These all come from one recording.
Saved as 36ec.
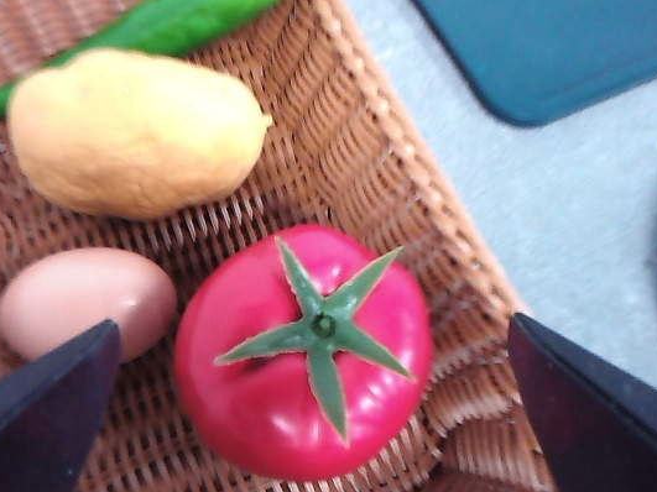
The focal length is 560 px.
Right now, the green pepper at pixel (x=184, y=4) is 6.8 in from the gripper tips.
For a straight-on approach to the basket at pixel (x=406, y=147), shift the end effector 1.3 in right and 0.6 in up.
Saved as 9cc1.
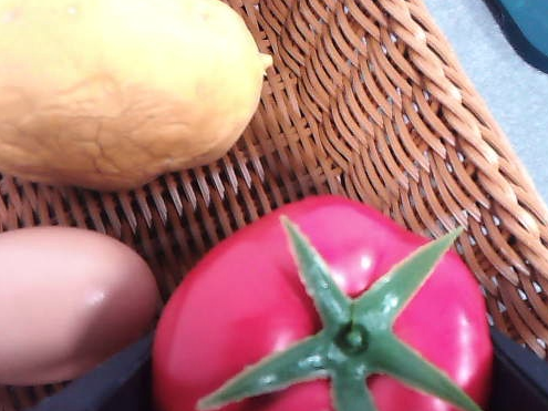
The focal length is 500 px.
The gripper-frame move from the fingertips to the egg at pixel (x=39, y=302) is 3.0 in left, 0.1 in up and 0.5 in forward.
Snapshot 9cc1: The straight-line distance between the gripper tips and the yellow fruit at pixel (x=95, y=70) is 3.6 in.
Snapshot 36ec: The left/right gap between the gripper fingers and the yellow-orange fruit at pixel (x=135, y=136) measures 2.6 in left.
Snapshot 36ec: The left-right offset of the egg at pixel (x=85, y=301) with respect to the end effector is 3.2 in left.
